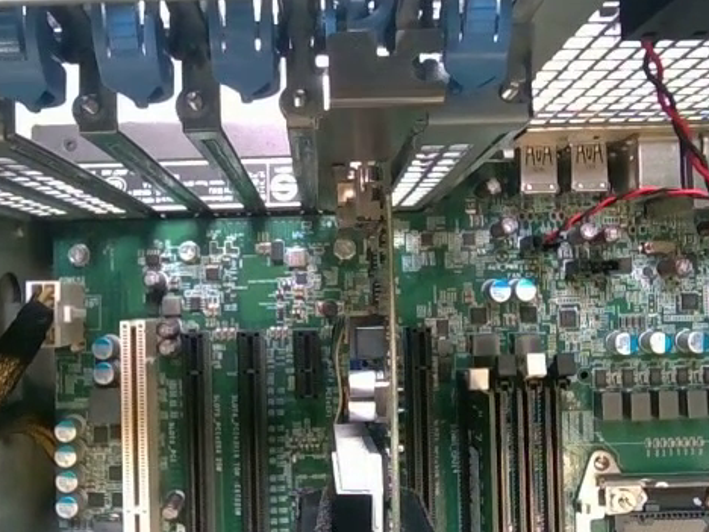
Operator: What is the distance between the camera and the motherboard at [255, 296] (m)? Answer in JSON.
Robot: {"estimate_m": 0.223}
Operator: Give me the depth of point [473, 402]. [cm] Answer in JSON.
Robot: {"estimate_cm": 21.2}
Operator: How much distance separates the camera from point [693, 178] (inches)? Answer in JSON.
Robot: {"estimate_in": 8.0}
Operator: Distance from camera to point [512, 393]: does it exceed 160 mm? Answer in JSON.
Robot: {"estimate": true}
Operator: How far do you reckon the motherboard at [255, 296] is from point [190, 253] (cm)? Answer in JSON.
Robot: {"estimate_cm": 2.9}
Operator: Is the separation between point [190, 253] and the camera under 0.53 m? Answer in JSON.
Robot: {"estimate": true}
